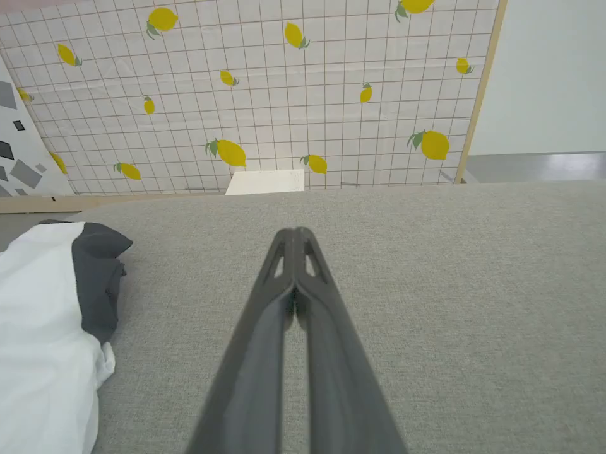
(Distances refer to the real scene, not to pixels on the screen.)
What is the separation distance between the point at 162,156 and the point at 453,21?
2.816 feet

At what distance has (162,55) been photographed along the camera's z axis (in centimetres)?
75.9

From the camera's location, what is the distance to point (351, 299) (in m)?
0.273

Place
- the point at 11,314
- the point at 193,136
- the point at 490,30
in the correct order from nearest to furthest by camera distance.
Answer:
1. the point at 11,314
2. the point at 490,30
3. the point at 193,136

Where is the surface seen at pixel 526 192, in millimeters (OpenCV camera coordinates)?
(289, -46, 417)

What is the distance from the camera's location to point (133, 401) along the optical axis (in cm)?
21.7

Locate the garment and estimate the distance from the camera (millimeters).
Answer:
(0,340), 191 millimeters

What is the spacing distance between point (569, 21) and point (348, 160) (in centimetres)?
73.3

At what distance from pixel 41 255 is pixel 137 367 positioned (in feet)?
0.397

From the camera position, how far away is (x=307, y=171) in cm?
97.1

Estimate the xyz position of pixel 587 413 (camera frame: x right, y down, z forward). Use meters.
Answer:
(0.177, 0.117, 0.198)

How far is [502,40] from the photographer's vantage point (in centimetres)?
90.2

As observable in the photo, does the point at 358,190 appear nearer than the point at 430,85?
Yes

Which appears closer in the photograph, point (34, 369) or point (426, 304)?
point (34, 369)

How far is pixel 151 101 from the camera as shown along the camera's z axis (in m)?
0.831

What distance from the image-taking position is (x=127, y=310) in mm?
280

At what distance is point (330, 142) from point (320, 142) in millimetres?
30

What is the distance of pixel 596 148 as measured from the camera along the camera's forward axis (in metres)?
1.112
